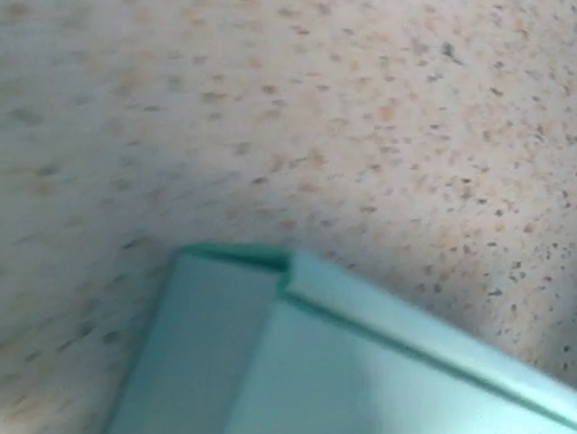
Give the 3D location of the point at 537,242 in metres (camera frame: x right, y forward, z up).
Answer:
(0.073, 0.192, -0.008)

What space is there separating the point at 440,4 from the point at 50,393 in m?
0.134

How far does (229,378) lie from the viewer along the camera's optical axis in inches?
3.77

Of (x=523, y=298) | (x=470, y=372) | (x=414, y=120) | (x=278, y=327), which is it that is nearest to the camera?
(x=278, y=327)

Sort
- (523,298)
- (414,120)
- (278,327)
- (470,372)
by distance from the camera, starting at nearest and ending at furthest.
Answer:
(278,327) < (470,372) < (414,120) < (523,298)

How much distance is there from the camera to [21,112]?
11.2 cm

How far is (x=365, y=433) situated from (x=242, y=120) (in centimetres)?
7.0

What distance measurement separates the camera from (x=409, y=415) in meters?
0.107

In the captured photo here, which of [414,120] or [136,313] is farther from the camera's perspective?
[414,120]

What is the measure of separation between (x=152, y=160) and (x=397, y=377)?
0.064 m

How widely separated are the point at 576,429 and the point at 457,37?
3.96 inches

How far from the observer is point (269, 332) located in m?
0.093

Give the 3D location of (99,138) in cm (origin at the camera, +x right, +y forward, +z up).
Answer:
(-3.7, 12.1, 1.5)

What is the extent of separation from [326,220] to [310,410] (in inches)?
2.42

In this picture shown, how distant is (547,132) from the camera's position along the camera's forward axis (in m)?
0.193

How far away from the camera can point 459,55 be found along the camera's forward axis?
0.173 metres

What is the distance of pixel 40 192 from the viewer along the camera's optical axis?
0.375ft

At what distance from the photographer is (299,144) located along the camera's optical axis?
0.479 feet

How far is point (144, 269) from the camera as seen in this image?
12.6 cm

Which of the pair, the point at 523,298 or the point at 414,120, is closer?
the point at 414,120

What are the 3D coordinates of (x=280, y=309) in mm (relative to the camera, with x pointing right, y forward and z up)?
(-1, 94, -14)

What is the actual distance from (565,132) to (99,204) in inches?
5.68
